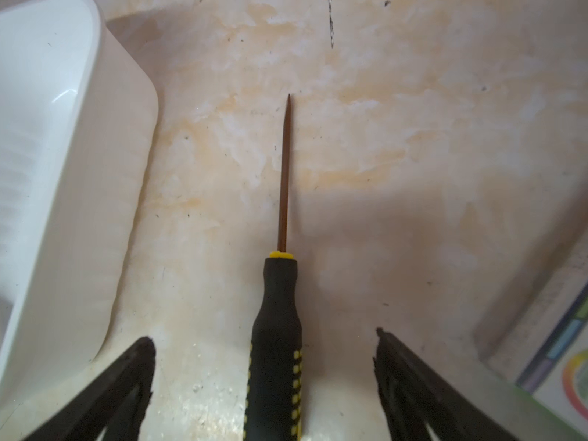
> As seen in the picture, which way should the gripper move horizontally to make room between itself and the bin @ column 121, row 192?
right
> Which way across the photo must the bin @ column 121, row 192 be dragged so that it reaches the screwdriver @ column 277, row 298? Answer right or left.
right
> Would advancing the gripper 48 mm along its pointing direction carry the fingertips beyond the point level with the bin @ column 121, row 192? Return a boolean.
false
